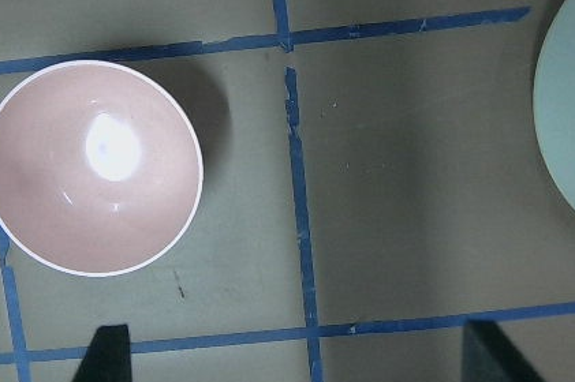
In gripper-forward terms, how far away is the bowl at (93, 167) from the tips (inches)? No need to be exact. Leave out the unit.
13
Check: the bowl lies to the left of the end effector?
yes
